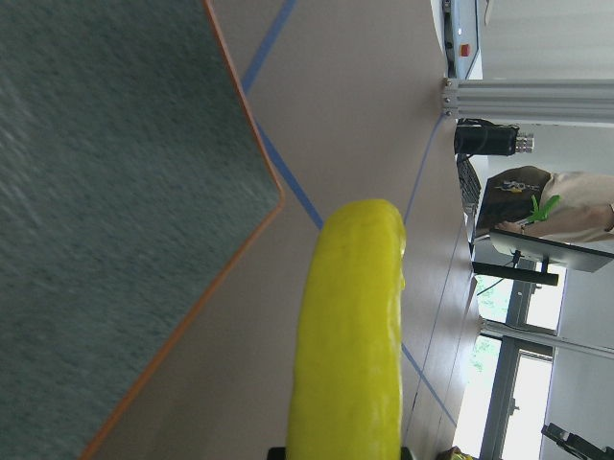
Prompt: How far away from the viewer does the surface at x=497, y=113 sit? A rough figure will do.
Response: 722 millimeters

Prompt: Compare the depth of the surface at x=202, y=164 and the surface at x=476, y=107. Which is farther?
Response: the surface at x=476, y=107

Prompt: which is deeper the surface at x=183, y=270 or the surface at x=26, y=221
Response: the surface at x=183, y=270

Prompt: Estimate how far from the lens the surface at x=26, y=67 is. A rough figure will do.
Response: 145 millimeters

